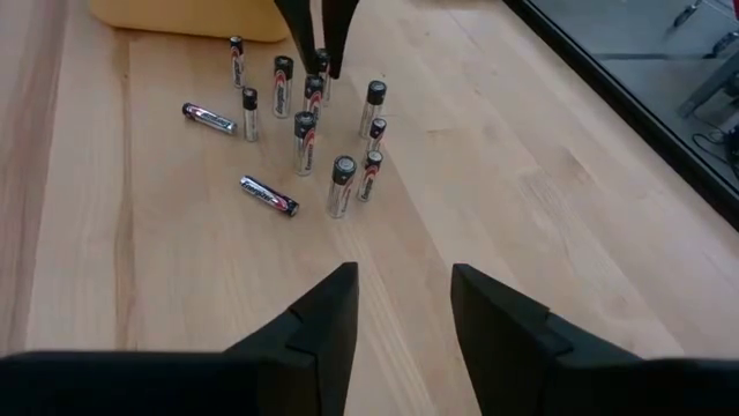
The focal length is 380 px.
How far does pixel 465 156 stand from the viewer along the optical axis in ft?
1.070

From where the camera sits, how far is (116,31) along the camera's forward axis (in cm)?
33.1

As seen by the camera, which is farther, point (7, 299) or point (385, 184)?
point (385, 184)

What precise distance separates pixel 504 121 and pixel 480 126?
0.100ft

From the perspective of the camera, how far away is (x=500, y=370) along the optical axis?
7.4 cm

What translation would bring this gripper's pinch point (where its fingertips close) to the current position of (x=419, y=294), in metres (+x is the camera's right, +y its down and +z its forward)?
(0.019, 0.035, 0.130)

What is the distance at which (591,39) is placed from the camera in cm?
257.9

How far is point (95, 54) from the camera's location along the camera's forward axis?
309 millimetres

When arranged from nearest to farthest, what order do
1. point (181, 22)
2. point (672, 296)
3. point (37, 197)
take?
1. point (37, 197)
2. point (672, 296)
3. point (181, 22)

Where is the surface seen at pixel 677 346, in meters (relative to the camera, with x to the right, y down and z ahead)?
(0.209, 0.093, 0.254)

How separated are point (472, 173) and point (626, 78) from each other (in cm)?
266.6

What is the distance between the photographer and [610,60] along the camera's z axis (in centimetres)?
244.1

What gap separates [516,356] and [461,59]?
0.413 metres

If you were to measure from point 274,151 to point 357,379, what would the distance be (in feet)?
0.567

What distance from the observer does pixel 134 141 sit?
0.264 meters

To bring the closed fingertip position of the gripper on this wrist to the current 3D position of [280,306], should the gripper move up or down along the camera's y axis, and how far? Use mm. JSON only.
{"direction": "down", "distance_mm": 37}

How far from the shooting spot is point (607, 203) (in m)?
0.328

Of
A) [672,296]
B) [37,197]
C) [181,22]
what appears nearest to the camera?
[37,197]

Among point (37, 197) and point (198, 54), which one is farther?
point (198, 54)

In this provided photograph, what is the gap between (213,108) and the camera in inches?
11.80

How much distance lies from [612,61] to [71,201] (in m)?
2.990

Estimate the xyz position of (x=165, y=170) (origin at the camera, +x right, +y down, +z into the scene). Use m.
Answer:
(-0.142, -0.027, 0.255)

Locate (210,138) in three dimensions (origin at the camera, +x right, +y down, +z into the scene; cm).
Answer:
(-12.2, -5.4, 28.0)

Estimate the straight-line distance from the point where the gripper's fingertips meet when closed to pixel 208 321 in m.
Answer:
0.143

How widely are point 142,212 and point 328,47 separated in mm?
177

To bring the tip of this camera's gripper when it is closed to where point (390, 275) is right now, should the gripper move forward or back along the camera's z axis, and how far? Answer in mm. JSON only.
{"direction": "forward", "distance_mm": 133}

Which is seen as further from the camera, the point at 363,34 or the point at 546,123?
the point at 363,34
